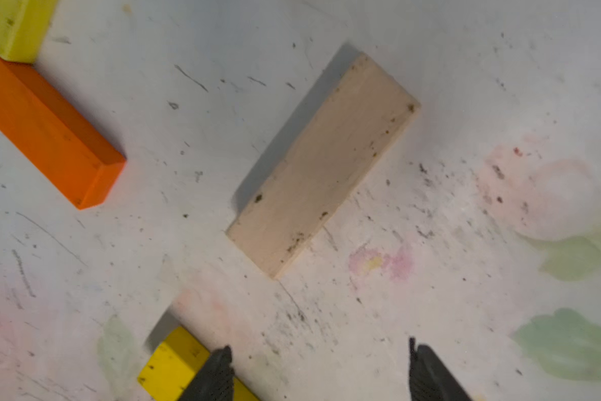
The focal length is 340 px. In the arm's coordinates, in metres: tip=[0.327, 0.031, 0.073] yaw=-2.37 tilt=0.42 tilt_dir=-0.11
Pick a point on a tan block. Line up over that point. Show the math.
Tan block: pixel (322, 166)
Where the gripper would land: (351, 269)
Gap right in the picture ≈ -0.010 m
Gap up in the picture ≈ 0.044 m
Picture right, in the arm's axes = (cos(yaw), sin(yaw)) = (cos(-2.37), sin(-2.37)) = (-0.717, -0.697)
Picture up, in the arm's axes = (-sin(yaw), cos(yaw)) = (0.697, -0.717)
Move = gap right * picture right + gap up * picture up = -0.010 * (-0.717, -0.697) + 0.044 * (0.697, -0.717) = (0.038, -0.025) m
Goal = tip + move = (0.327, 0.031) + (0.038, -0.025) = (0.365, 0.006) m
Distance to move = sqrt(0.038^2 + (-0.025)^2) = 0.045 m
Already lined up (within 0.02 m)? 0.045 >= 0.02, so no
